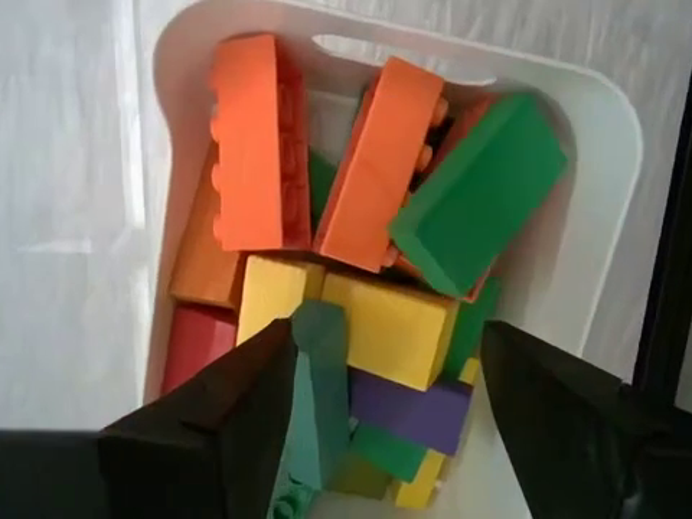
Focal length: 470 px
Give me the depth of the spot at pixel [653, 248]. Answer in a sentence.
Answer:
Relative to the camera, the spot at pixel [653, 248] sits at a depth of 22.8cm.
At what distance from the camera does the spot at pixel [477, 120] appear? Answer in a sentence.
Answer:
The depth of the spot at pixel [477, 120] is 15.3cm.
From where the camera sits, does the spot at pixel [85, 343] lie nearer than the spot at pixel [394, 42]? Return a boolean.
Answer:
false
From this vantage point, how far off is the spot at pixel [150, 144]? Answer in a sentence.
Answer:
The spot at pixel [150, 144] appears at a camera distance of 20.2cm.
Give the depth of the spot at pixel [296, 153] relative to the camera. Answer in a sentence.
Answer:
The spot at pixel [296, 153] sits 15.4cm from the camera.
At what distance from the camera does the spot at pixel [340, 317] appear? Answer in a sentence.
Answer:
The spot at pixel [340, 317] has a depth from the camera of 15.5cm.
